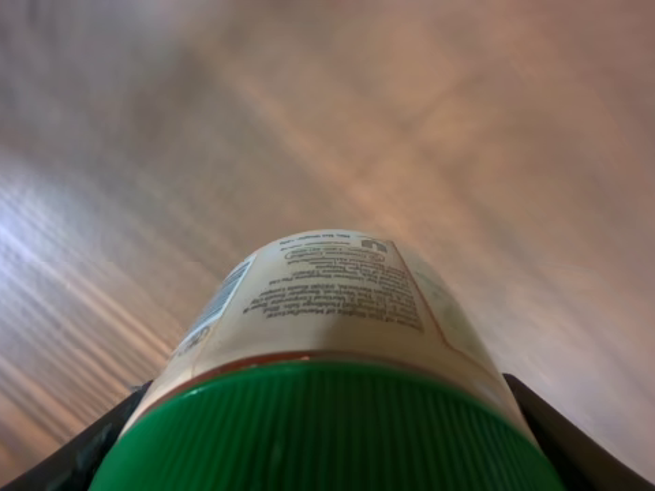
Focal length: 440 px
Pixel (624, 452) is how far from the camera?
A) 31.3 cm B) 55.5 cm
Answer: A
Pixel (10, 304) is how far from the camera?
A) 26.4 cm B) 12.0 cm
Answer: A
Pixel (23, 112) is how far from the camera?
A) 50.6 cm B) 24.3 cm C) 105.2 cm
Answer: B
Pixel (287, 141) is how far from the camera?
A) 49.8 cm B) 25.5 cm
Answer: B
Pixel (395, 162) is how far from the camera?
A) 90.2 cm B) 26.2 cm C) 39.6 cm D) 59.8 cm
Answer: B
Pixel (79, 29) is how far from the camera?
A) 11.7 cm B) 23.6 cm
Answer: B
